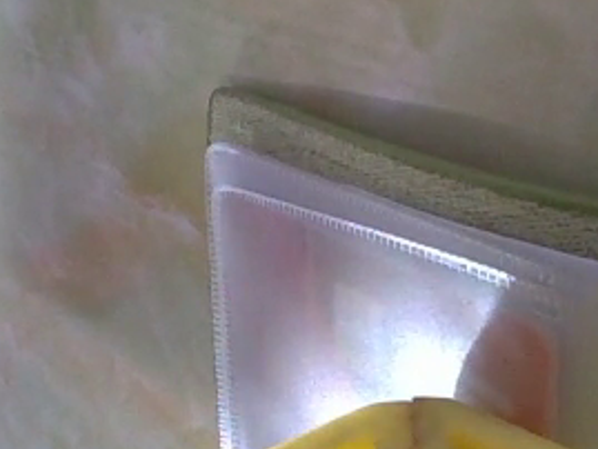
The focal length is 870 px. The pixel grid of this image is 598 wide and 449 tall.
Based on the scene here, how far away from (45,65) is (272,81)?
74 mm

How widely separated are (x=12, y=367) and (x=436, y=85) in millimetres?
179

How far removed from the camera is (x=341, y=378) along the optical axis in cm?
11.9

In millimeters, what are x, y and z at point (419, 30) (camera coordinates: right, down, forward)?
(14, -22, 96)

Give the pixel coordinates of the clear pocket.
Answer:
(350,303)

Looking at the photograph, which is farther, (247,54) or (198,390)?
(198,390)

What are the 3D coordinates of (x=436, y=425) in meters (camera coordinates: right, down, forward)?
(0.013, 0.019, 0.086)

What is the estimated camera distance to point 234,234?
12.9cm

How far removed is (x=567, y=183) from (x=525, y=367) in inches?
0.81

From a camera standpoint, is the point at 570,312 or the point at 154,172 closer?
the point at 570,312

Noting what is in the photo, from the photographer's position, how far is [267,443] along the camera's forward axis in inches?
5.49

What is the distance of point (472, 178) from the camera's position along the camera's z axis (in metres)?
0.093

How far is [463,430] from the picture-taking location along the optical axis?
0.085 meters

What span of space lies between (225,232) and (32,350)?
4.44 inches

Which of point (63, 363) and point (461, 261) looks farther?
point (63, 363)

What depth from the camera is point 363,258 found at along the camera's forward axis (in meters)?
0.108

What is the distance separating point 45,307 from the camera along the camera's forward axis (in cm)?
21.2

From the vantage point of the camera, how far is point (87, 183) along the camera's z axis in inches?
6.88
